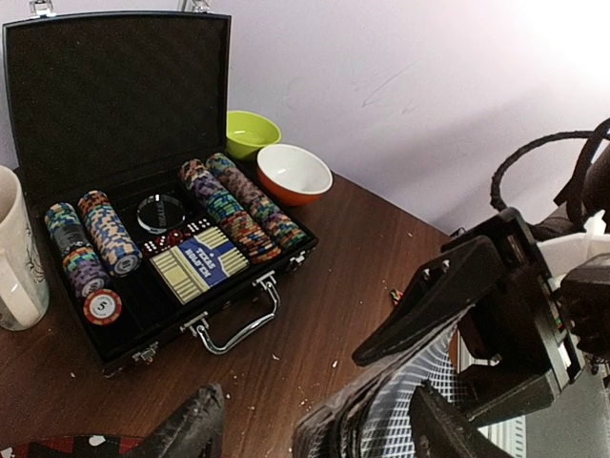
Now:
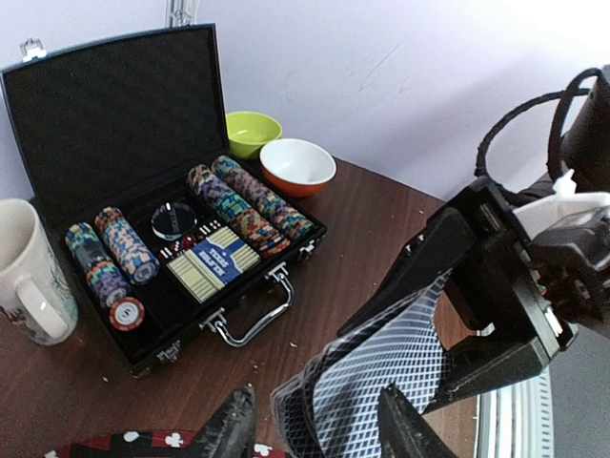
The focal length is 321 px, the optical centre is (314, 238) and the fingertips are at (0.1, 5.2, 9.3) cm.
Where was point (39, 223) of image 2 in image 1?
[21, 196]
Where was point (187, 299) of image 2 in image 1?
[169, 298]
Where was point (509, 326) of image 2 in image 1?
[521, 357]
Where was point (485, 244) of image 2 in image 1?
[512, 275]
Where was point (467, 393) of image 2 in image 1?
[482, 423]
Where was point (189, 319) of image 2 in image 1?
[169, 320]
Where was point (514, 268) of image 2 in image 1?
[536, 301]
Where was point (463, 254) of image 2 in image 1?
[493, 283]
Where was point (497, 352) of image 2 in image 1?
[509, 382]
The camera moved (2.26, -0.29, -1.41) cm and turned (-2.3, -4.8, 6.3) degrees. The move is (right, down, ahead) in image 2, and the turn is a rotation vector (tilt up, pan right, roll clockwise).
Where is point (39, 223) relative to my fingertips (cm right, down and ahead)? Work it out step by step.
Same point in image 1: (21, 196)
Lens distortion: too large to triangulate
Depth by eye ≈ 20.2 cm
Right of the camera ≈ -23.2 cm
Down from the camera ≈ -1.2 cm
From the fingertips = (right, down, depth) − fingertips = (-23.2, -1.2, 20.2) − (0.1, 5.2, 9.3) = (-23.3, -6.4, 10.9) cm
Would the fingertips close on that exact spot? no
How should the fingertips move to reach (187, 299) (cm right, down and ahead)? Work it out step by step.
Same point in image 1: (169, 298)
Lens distortion: too large to triangulate
Depth by eye ≈ 32.0 cm
Right of the camera ≈ -13.6 cm
Down from the camera ≈ 6.5 cm
From the fingertips = (right, down, depth) − fingertips = (-13.6, 6.5, 32.0) − (0.1, 5.2, 9.3) = (-13.7, 1.3, 22.7) cm
Would the fingertips close on that exact spot? no
